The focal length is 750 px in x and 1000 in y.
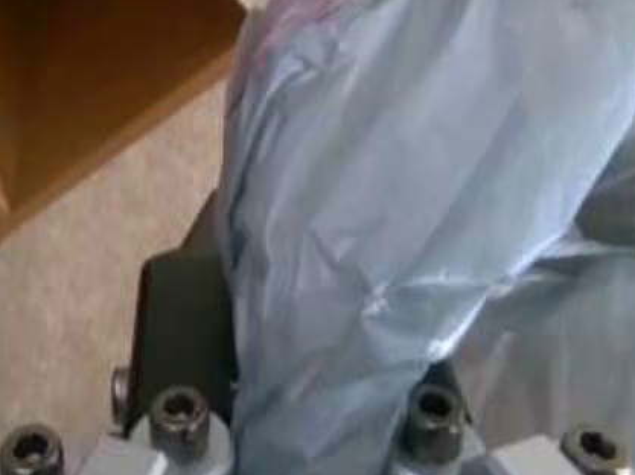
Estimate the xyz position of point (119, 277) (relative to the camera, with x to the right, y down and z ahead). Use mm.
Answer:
(-179, 27, 653)

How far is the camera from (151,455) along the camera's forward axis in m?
0.087

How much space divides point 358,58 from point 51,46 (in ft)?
1.482

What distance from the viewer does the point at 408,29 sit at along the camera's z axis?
11.5 centimetres

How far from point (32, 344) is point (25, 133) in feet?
0.428

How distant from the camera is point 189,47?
1.335 feet

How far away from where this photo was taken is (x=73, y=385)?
57.6 centimetres

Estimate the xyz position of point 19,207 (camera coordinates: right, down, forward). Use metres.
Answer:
(-0.199, -0.015, 0.471)

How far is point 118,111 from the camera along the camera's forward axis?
434 millimetres

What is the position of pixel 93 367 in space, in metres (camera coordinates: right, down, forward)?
(-0.187, 0.081, 0.600)

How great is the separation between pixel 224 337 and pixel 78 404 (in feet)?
1.644

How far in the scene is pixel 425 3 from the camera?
0.115 m

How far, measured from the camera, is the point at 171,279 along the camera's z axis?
12.3cm

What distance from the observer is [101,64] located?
0.461 m

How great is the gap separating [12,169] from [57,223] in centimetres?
12.3

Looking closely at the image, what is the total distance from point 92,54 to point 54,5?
7.9 centimetres

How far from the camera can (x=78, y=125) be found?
45.7cm
